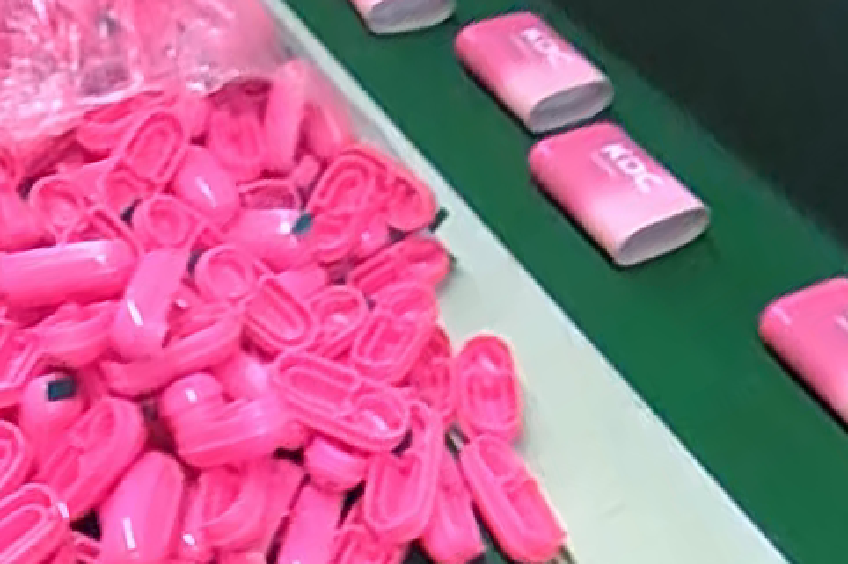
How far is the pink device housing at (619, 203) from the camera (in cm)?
36.9
